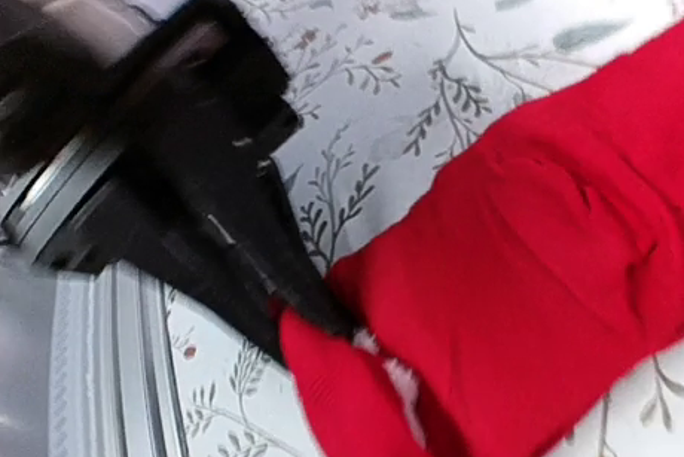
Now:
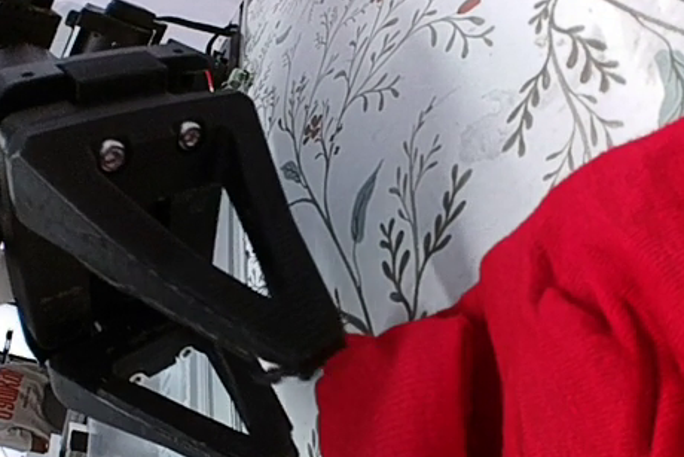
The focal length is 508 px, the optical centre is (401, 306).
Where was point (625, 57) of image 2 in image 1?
[493, 97]
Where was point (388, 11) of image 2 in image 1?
[310, 57]
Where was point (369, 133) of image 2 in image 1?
[291, 143]
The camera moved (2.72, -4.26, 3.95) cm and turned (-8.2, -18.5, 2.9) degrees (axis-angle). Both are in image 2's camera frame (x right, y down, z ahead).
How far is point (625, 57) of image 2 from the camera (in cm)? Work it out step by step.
Match in image 1: (493, 97)
Lens distortion: too large to triangulate
Estimated depth ≈ 9.7 cm
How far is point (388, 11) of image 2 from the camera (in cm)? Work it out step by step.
Match in image 1: (310, 57)
Lens distortion: too large to triangulate
Estimated depth ≈ 19.4 cm
